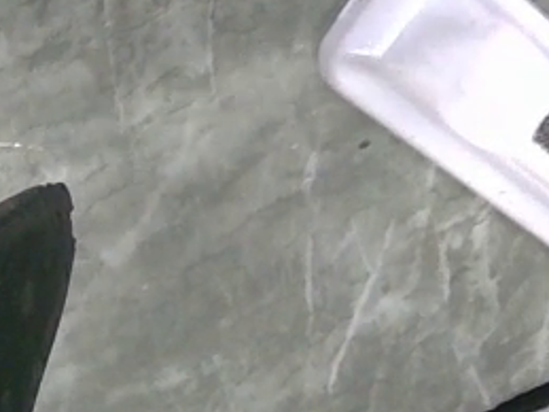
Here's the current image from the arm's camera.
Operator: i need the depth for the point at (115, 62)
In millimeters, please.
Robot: 217 millimeters
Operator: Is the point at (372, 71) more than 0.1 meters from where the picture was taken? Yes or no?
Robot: Yes
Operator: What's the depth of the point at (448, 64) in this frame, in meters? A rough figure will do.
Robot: 0.22 meters
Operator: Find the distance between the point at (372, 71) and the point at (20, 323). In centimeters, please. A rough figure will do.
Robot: 11 centimeters
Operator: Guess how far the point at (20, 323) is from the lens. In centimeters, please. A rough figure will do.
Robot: 13 centimeters
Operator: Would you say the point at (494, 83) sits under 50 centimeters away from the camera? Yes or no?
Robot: Yes
